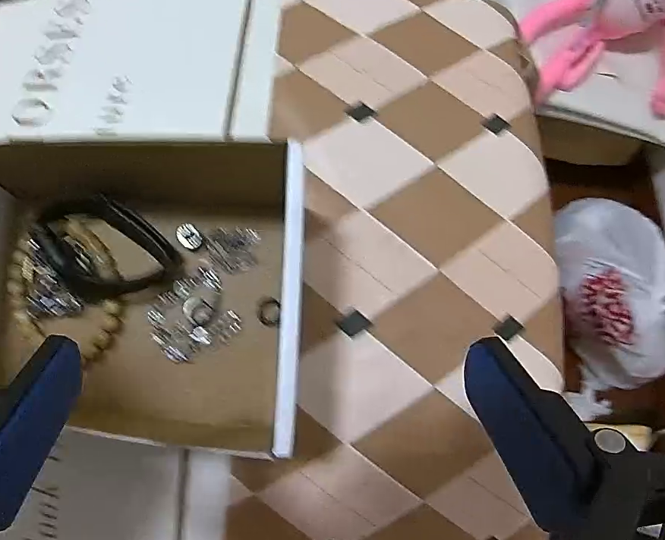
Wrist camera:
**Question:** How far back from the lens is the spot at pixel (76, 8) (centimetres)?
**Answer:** 26.9 cm

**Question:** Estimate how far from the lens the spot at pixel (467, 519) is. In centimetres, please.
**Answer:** 21.4 cm

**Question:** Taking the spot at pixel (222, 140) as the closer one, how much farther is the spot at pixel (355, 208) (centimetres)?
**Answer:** 7.0 cm

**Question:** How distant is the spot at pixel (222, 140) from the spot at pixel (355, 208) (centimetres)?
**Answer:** 9.2 cm

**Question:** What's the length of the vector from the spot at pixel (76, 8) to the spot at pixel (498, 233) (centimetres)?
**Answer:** 33.1 cm

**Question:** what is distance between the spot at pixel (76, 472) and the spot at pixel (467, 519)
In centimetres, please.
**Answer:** 20.4 cm

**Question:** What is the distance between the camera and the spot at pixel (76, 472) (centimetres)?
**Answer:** 20.5 cm

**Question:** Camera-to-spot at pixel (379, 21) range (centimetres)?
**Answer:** 27.9 cm

